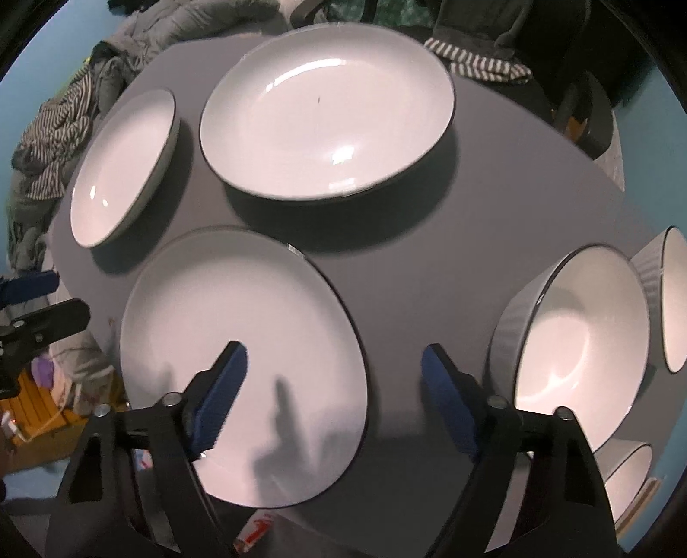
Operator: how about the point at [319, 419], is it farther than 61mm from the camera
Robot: Yes.
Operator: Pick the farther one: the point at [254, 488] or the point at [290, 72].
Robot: The point at [290, 72].
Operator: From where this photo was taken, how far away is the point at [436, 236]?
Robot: 146mm.
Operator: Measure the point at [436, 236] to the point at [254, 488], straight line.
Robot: 187mm.
